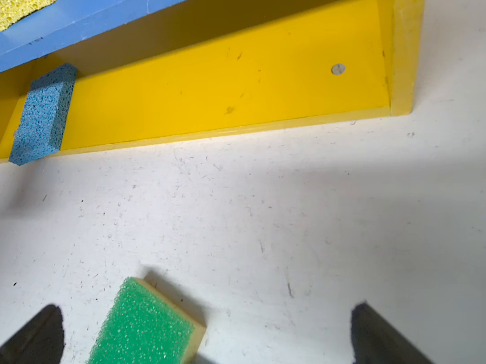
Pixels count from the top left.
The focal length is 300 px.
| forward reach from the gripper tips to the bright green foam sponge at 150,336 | 67 mm |
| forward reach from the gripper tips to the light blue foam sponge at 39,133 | 274 mm |
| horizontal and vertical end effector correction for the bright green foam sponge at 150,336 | left: 37 mm / down: 115 mm |
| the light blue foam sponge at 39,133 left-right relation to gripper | left |
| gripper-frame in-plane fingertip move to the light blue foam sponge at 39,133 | left: 201 mm / down: 67 mm |
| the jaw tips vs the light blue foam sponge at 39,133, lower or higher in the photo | lower |
